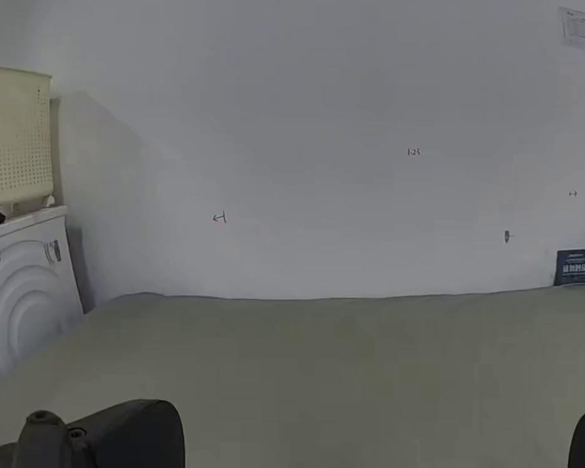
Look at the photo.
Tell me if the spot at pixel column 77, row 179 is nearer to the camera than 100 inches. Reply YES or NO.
YES.

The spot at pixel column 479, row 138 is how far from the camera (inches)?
39.5

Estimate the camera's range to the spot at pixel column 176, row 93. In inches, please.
44.7

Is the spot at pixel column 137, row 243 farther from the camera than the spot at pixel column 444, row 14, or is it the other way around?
spot at pixel column 137, row 243

